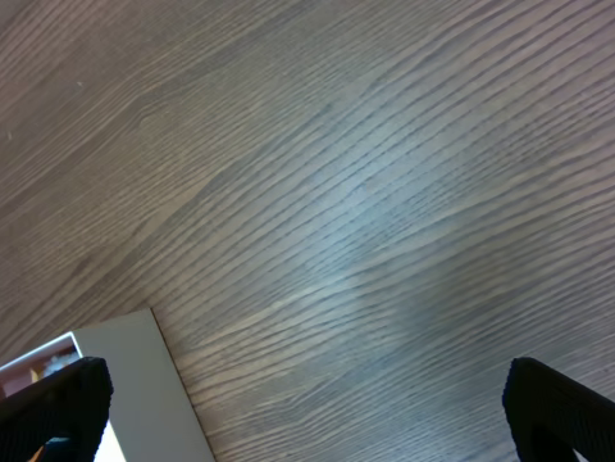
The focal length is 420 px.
farther item, point column 1, row 18 vs point column 222, row 143: point column 1, row 18
point column 222, row 143 / point column 130, row 302 distance (centimetres): 16.7
distance between point column 475, row 208 and point column 1, row 18 (centimetres): 48.7
depth order point column 427, row 326 vs point column 130, row 302 - farther: point column 130, row 302
point column 331, row 176 depth (from camera) (centimetres): 33.2
point column 475, row 208 observed depth (centimetres): 30.6
